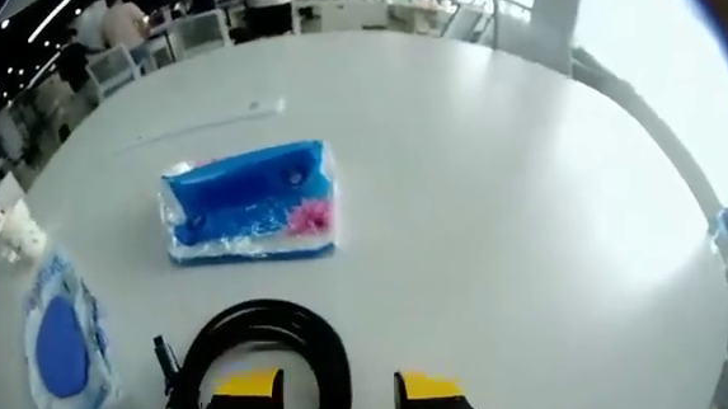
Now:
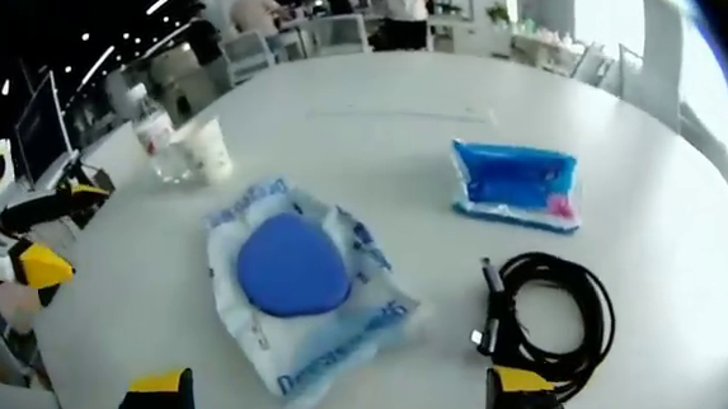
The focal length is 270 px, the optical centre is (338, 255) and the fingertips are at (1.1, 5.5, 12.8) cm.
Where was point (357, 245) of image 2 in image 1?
[90, 325]
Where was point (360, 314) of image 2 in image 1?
[91, 396]
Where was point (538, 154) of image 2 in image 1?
[266, 156]
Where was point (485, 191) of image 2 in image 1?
[207, 225]
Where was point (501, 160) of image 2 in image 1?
[219, 181]
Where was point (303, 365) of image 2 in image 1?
out of view
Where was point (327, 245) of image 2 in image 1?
[74, 329]
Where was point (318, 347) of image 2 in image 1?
out of view
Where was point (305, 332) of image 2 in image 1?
out of view
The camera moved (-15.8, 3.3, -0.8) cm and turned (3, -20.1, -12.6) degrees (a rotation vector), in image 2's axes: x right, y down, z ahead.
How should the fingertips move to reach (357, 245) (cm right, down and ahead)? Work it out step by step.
Same point in image 1: (90, 325)
Lens distortion: too large to triangulate
Depth by eye: about 20.4 cm
Right of the camera = (x - centre x) * depth / focal length = (357 - 338) * 20.4 / 270 = 1.4 cm
Down from the camera = (y - centre y) * depth / focal length = (245 - 255) * 20.4 / 270 = -0.8 cm
From the fingertips = (right, down, depth) - fingertips = (1.4, -0.8, 20.4) - (1.1, 5.5, 12.8) = (0.3, -6.3, 7.6) cm
Between the fingers? no
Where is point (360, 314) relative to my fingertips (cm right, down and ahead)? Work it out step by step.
Same point in image 1: (91, 396)
Lens distortion: too large to triangulate
Depth by eye: about 16.8 cm
Right of the camera = (x - centre x) * depth / focal length = (360 - 338) * 16.8 / 270 = 1.4 cm
Down from the camera = (y - centre y) * depth / focal length = (314 - 255) * 16.8 / 270 = 3.7 cm
From the fingertips = (right, down, depth) - fingertips = (1.4, 3.7, 16.8) - (1.1, 5.5, 12.8) = (0.3, -1.8, 4.0) cm
Between the fingers? no
